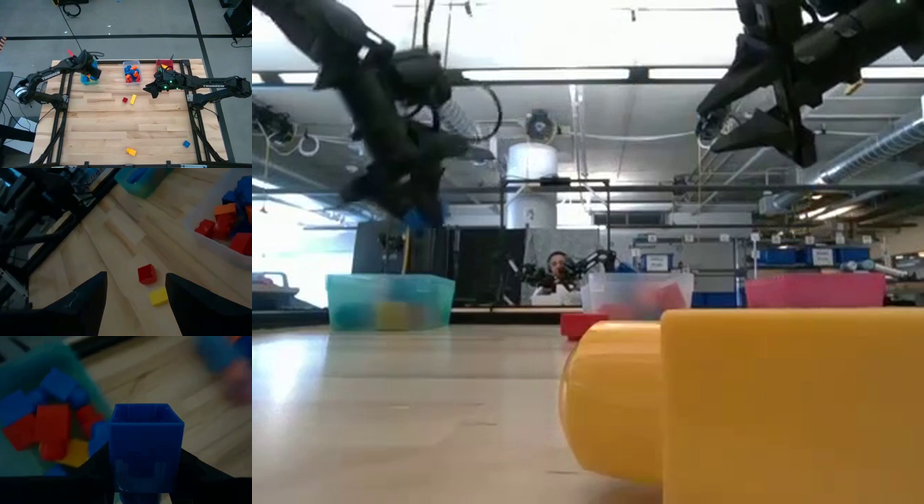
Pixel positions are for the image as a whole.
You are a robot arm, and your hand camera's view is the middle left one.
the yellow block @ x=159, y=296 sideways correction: right by 0.055 m
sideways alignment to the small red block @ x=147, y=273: right by 0.036 m
